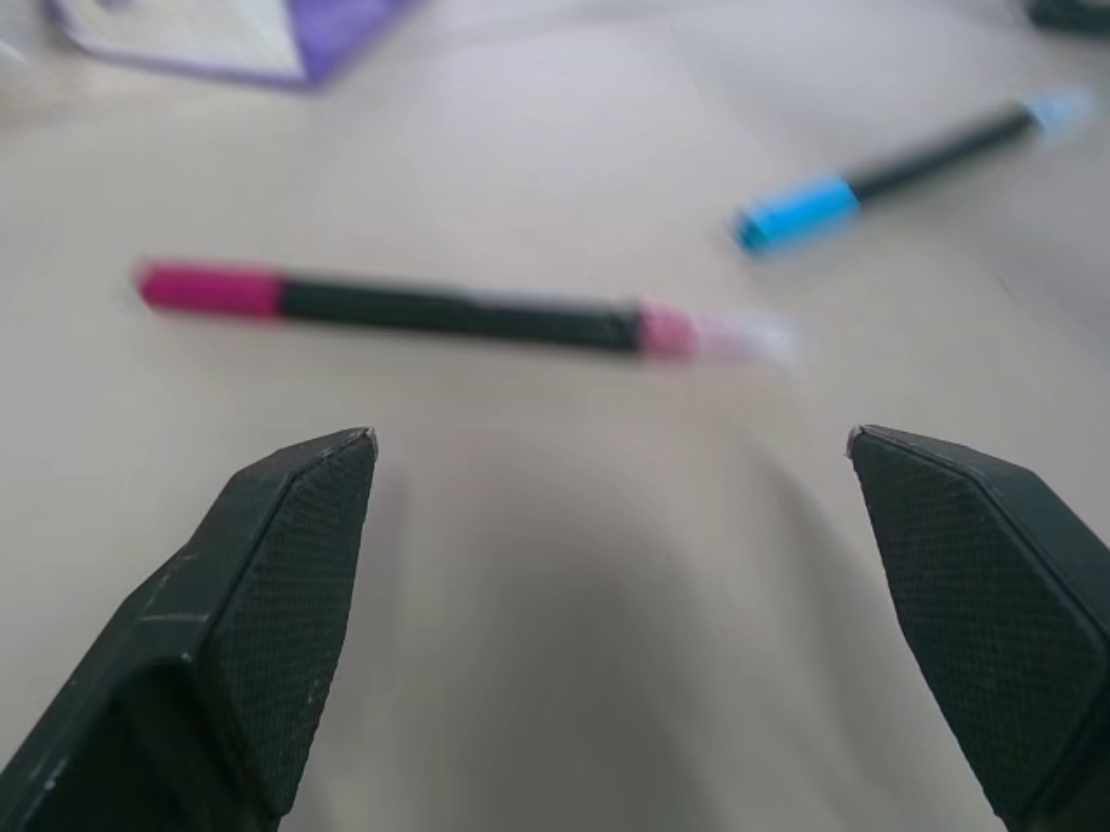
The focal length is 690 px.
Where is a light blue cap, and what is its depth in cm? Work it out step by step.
Position in the image: (803, 212)
Opposite edges: (788, 193), (803, 234)
Apparent size = sqrt((803 - 788)^2 + (234 - 193)^2) = 44 px
True size: about 1.1 cm
Depth = focal length * true size / apparent size = 690 * 1.1 / 44 = 17.3 cm
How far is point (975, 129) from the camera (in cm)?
20.8
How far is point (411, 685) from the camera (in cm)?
9.9
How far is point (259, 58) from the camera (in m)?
0.220
